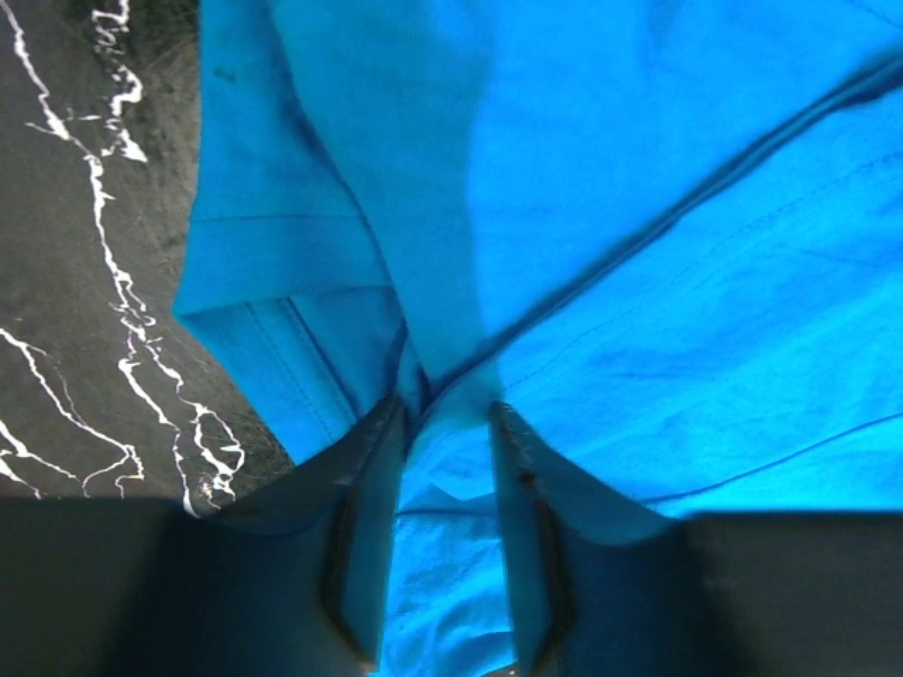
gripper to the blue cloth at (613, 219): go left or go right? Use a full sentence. To bring the tool in line with the blue cloth at (613, 219), nudge it right.
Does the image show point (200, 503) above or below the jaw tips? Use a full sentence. In the image, point (200, 503) is below the jaw tips.
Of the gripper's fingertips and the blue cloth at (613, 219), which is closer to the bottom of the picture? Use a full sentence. The gripper's fingertips are nearer the bottom of the picture than the blue cloth at (613, 219).
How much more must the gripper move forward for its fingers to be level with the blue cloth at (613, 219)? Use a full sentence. The forward offset of the blue cloth at (613, 219) from the gripper's fingertips along the approach axis is 2 centimetres.
